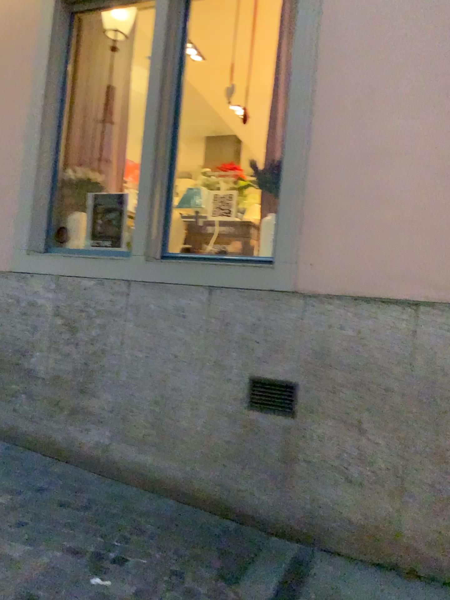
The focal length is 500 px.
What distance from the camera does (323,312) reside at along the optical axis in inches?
114

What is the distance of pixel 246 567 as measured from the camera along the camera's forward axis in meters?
2.44

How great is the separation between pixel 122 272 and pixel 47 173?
1.15 meters

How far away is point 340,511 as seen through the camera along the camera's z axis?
108 inches

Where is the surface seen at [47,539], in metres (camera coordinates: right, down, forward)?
(-0.88, 1.21, 2.45)

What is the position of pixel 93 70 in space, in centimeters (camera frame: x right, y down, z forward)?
(-112, -192, 426)

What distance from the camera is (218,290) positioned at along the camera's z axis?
3.14m

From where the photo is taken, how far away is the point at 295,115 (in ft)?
10.0

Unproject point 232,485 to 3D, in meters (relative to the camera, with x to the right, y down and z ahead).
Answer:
(0.05, 1.15, 2.98)

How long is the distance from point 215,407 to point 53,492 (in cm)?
108

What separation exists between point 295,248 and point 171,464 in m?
1.56

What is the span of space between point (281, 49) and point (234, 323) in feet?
6.84

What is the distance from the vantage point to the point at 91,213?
3.82 m

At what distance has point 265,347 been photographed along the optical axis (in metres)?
2.99

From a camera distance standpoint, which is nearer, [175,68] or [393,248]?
[393,248]

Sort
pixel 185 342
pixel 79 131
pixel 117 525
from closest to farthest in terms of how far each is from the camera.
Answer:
pixel 117 525 → pixel 185 342 → pixel 79 131

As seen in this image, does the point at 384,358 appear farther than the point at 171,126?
No

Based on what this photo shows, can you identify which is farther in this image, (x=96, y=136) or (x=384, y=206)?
(x=96, y=136)

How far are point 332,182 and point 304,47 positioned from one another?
2.93 feet

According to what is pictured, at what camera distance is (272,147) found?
376 centimetres

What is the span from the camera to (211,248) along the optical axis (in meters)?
3.65

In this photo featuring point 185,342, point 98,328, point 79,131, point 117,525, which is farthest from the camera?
point 79,131

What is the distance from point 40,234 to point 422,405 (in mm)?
2952
